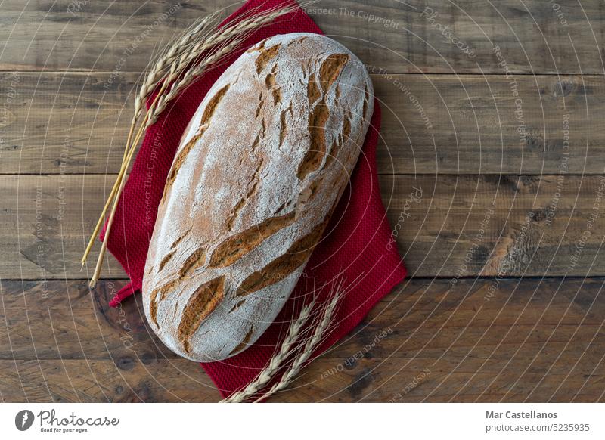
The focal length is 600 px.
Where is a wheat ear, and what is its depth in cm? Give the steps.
Location: (306, 349)
Endpoints: (257, 401), (340, 295)
Span in the image = √((340 - 257)² + (401 - 295)²) = 135 px
Physical span ≈ 12.2 cm
Depth = focal length × physical span / span in the image = 600 × 12.2 / 135 = 54.2 cm
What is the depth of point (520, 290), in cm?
57.7
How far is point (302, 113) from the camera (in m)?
0.504
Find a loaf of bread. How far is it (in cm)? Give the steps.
Location: (254, 192)
Endpoints: (177, 353), (327, 38)
Span in the image = √((327 - 177)² + (353 - 38)²) = 349 px
Physical span ≈ 29.2 cm
Depth = focal length × physical span / span in the image = 600 × 29.2 / 349 = 50.2 cm
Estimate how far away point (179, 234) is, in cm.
49.9
